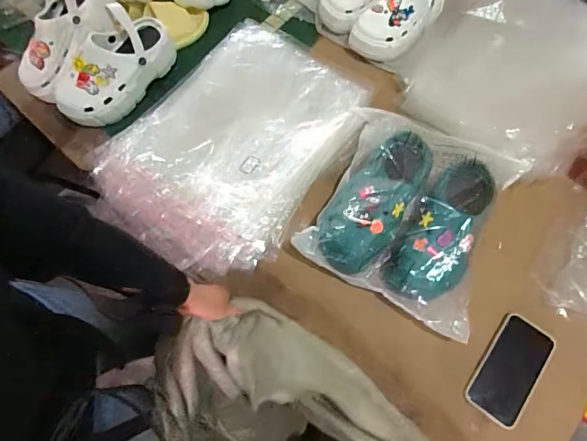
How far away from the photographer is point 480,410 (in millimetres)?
588

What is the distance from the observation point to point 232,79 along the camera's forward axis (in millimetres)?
767

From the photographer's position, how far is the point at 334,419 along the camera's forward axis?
555 millimetres

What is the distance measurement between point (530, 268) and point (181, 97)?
68.2cm

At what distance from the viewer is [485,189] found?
1.986 ft

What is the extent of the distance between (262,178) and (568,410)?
58.3 centimetres

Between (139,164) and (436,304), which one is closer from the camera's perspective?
(436,304)

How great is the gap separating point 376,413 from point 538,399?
25.3 centimetres

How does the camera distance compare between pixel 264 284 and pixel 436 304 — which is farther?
pixel 264 284

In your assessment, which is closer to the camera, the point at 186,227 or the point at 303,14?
the point at 186,227

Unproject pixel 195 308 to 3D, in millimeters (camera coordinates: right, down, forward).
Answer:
(-144, 129, 587)

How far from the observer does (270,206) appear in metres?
0.667

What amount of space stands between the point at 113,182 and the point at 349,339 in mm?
490

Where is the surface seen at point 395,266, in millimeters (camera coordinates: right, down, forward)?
(155, 70, 611)

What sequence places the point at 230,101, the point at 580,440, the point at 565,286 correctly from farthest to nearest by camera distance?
1. the point at 580,440
2. the point at 230,101
3. the point at 565,286

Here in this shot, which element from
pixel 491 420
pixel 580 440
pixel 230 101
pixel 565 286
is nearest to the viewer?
pixel 491 420

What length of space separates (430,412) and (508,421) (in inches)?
4.27

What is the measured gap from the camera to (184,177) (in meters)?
0.694

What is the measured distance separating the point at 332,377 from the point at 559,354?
354 millimetres

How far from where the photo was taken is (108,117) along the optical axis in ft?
2.465

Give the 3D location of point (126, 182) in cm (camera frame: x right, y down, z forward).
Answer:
(-29.2, -6.6, 70.3)

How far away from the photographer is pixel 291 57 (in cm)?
77.2

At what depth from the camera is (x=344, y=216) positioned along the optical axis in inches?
25.18
